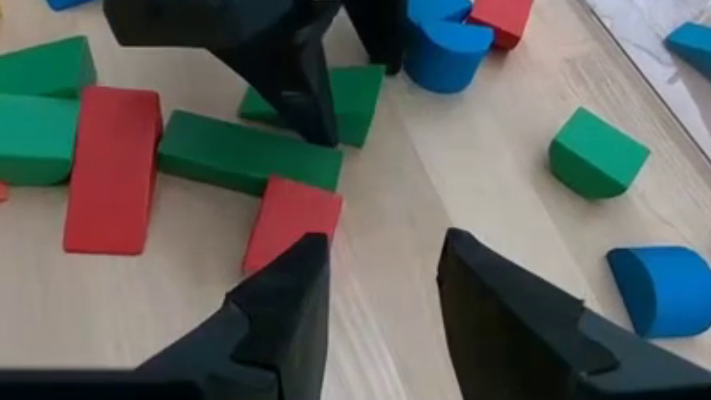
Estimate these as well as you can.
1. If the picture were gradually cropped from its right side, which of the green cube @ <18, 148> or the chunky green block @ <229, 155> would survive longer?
The green cube
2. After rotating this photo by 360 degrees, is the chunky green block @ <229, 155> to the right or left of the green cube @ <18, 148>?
Right
